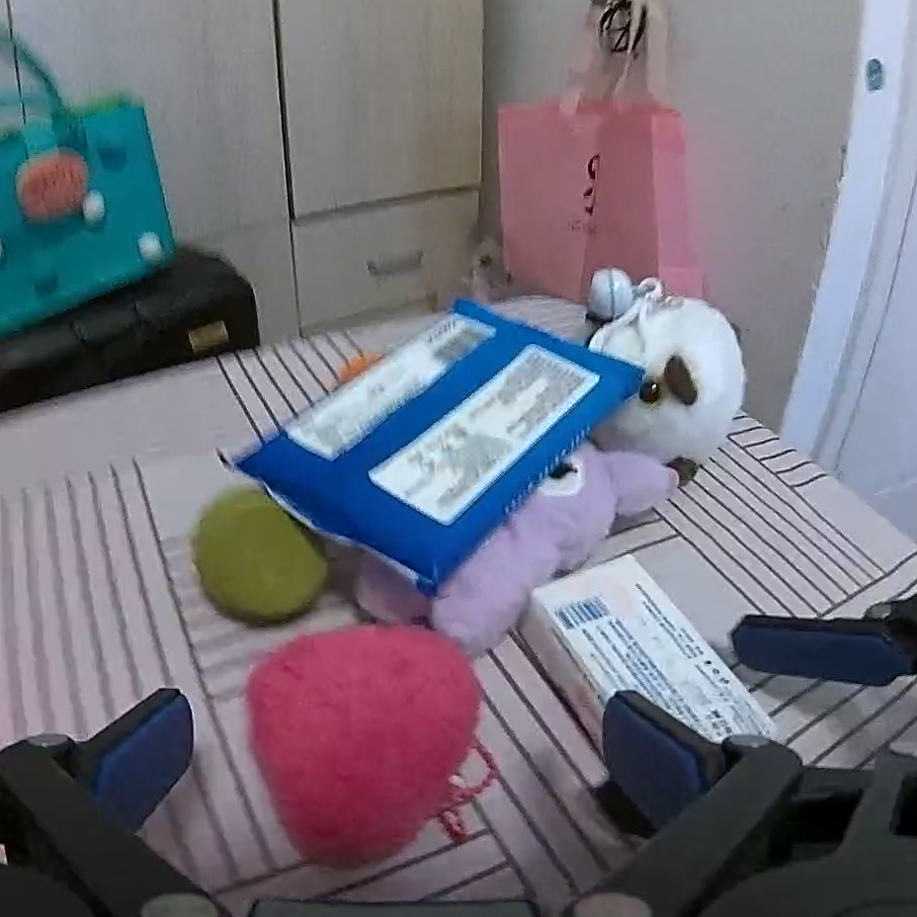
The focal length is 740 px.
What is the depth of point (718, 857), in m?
0.07
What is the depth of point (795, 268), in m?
0.67
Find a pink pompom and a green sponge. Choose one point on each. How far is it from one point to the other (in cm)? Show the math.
Pink pompom: at (365, 718), depth ≈ 16.6 cm
Green sponge: at (261, 566), depth ≈ 21.9 cm
Offset in the image plane ≈ 4.6 cm
Depth offset = 21.9 - 16.6 = 5.3 cm
Straight-line distance = sqrt(offset in the image plane^2 + depth offset^2) = sqrt(4.6^2 + 5.3^2) = 7.0 cm
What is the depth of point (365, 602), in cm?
22.7
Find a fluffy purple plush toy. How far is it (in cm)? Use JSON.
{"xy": [551, 536], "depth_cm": 23.4}
